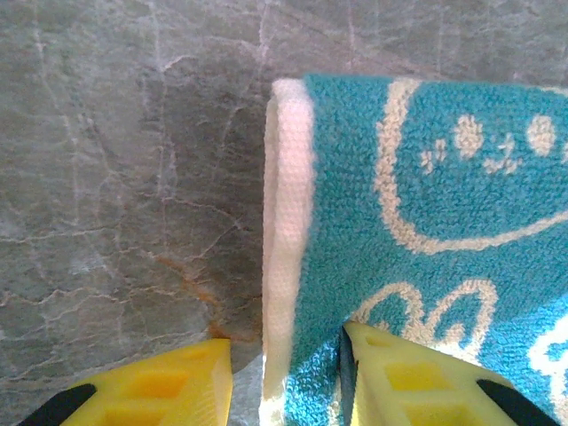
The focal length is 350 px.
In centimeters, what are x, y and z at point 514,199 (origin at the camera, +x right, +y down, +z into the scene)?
(5.5, -0.3, 8.2)

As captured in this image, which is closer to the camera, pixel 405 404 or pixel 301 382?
pixel 405 404

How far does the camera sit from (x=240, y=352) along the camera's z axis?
0.094 metres

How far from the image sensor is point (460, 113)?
75mm

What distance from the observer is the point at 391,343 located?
7.5 centimetres

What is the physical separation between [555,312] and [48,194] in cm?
13.0

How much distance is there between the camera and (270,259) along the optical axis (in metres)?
0.079

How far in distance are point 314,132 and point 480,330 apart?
71mm

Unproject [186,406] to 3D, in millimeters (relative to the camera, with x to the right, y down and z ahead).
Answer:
(-16, 33, 59)

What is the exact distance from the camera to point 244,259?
87mm

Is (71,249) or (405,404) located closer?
(405,404)

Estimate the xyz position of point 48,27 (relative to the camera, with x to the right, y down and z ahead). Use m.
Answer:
(-0.045, -0.036, 0.067)

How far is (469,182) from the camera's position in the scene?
0.078 meters

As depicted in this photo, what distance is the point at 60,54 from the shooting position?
0.068m

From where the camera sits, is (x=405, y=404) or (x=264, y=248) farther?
(x=264, y=248)

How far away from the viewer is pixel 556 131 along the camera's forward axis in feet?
0.259

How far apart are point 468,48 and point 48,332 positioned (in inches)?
4.80

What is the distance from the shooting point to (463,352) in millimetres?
94

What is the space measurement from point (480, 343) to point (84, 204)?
10.6cm

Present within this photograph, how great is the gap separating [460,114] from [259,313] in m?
0.067
